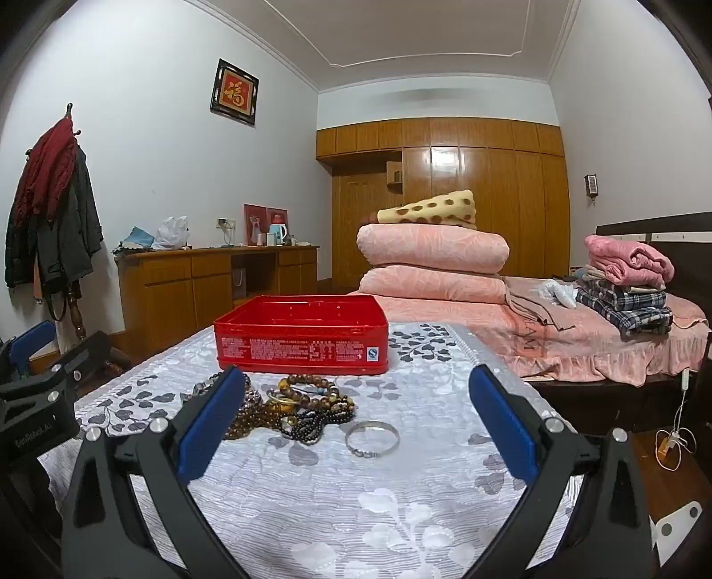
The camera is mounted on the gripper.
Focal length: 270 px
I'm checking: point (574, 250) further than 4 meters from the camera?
No.
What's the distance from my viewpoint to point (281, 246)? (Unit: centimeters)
Roughly 244.2 centimeters.
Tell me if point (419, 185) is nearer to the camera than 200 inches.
Yes.
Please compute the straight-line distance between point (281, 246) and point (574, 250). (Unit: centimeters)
Around 338.1 centimeters.
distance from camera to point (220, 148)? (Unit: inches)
Roughly 82.6 inches from the viewpoint.
